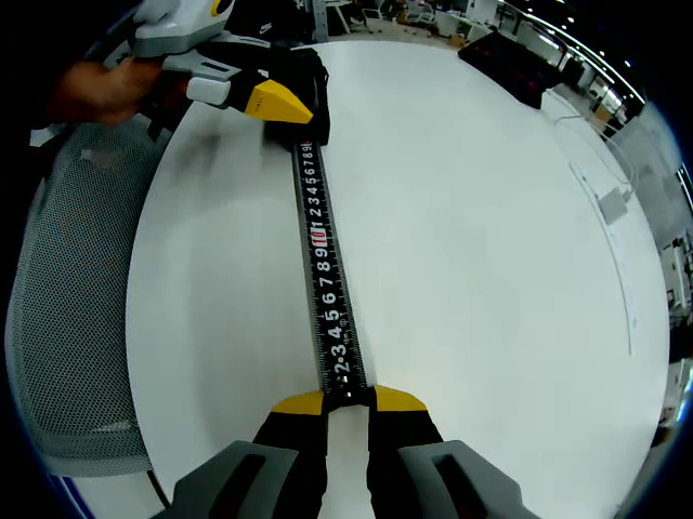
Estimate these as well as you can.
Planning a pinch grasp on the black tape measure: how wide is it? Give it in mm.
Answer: 21 mm
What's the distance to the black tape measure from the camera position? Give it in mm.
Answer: 109 mm
